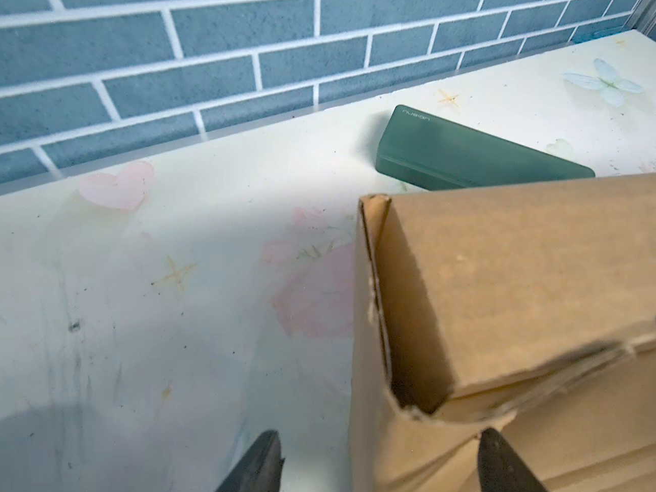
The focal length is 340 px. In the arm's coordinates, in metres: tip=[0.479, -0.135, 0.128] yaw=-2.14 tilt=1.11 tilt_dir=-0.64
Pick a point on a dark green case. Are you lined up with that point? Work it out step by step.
Dark green case: at (434, 153)
Spot straight below the gripper: (342, 481)
Gap right in the picture ~ 0.069 m
Gap up in the picture ~ 0.229 m
Picture right, in the arm's axes = (cos(yaw), sin(yaw)) = (cos(-2.14), sin(-2.14)) = (-0.539, -0.842)
Picture up, in the arm's axes = (-sin(yaw), cos(yaw)) = (0.842, -0.539)
Move = gap right * picture right + gap up * picture up = 0.069 * (-0.539, -0.842) + 0.229 * (0.842, -0.539) = (0.156, -0.182) m
New position = tip + move = (0.479, -0.135) + (0.156, -0.182) = (0.635, -0.317) m
Length of the move = sqrt(0.156**2 + (-0.182)**2) = 0.240 m
Lined up (within 0.02 m)? 0.240 >= 0.02, so no
